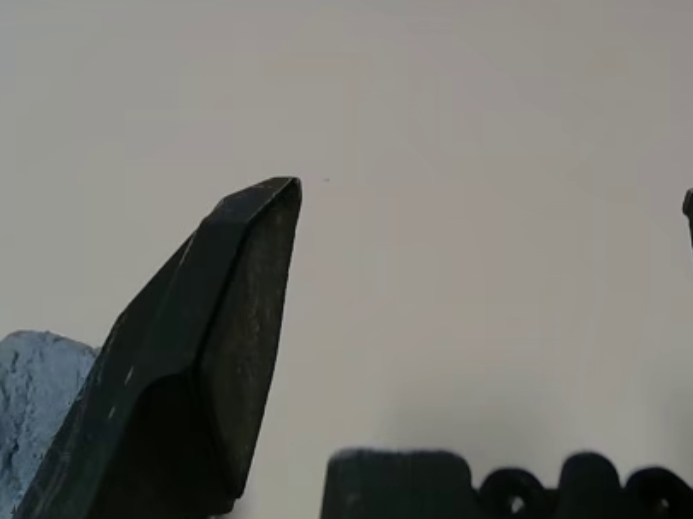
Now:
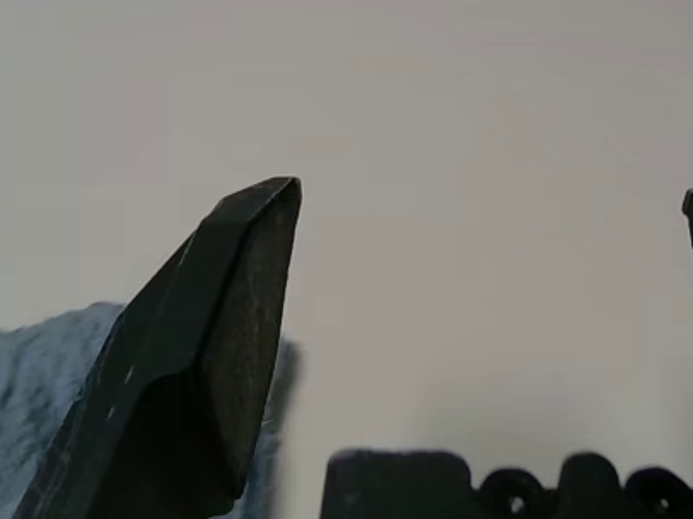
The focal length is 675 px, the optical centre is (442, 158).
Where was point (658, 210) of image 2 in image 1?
[624, 212]
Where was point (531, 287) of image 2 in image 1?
[502, 294]
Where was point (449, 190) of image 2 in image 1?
[410, 200]
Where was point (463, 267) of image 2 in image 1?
[429, 277]
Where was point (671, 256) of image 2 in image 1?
[642, 256]
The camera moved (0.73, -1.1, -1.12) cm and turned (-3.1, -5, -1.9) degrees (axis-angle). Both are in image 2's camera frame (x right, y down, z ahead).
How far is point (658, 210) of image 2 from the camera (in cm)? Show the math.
Same point in image 1: (624, 212)
Lens distortion: small
Without the rotation = (624, 212) rotated by (3.1, 5, 1.9) degrees = (687, 183)
Parallax in x = 687 − 658 = 29 px
Pixels from centre = 687 − 442 = 245 px
Depth = (focal length × move right − pixels from centre × move ahead) ÷ parallax = (675 × 0.73 − 245 × (-1.12)) ÷ 29 = (492.75 − (-274.4)) ÷ 29 = 767.15 ÷ 29 = 26.5 cm
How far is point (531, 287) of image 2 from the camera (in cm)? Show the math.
Same point in image 1: (502, 294)
Lens distortion: small
Without the rotation = (502, 294) rotated by (3.1, 5, 1.9) degrees = (557, 261)
Parallax in x = 557 − 531 = 26 px
Pixels from centre = 557 − 442 = 115 px
Depth = (focal length × move right − pixels from centre × move ahead) ÷ parallax = (675 × 0.73 − 115 × (-1.12)) ÷ 26 = (492.75 − (-128.8)) ÷ 26 = 621.55 ÷ 26 = 23.9 cm
